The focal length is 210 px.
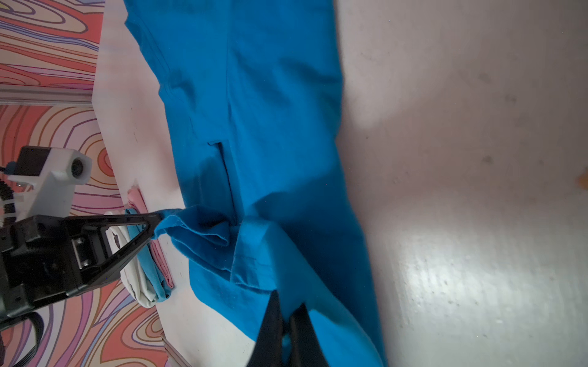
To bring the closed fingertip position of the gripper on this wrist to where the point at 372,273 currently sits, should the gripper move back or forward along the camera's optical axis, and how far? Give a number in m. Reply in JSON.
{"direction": "forward", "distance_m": 0.036}

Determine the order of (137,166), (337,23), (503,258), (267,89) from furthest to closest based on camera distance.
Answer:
(137,166), (267,89), (337,23), (503,258)

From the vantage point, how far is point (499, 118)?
8.1 cm

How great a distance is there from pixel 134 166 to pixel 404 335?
515 millimetres

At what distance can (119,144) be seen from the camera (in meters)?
0.488

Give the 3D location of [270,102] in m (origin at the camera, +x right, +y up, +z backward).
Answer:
(-0.008, 0.050, -0.136)

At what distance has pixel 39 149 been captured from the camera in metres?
0.205

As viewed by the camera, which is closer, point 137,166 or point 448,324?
point 448,324

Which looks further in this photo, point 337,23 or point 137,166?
point 137,166

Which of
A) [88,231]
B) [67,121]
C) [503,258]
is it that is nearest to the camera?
[503,258]

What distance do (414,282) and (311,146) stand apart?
0.093 m

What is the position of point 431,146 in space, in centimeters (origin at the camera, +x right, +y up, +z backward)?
(7.0, 1.6, -9.7)

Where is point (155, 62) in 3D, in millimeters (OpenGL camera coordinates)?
(-137, 124, -224)

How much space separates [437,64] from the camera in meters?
0.089

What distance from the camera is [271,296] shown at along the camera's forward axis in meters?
0.087

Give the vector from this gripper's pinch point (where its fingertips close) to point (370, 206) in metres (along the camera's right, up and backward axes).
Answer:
(0.053, 0.038, -0.027)

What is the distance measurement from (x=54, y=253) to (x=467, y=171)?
30.6 centimetres

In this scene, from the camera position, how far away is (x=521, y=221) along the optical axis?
3.27 inches

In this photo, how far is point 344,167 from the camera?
0.125 meters

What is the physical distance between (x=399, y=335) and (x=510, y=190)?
3.90 inches

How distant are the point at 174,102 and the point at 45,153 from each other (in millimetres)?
134

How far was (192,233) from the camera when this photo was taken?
20.0cm

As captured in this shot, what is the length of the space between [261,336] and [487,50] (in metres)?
0.128

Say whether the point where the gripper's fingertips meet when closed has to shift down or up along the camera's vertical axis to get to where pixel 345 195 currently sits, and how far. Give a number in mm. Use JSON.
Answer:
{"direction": "up", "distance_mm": 43}

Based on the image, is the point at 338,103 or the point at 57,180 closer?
the point at 338,103

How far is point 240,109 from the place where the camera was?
5.85 inches

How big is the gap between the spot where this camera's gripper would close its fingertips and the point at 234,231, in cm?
11.5
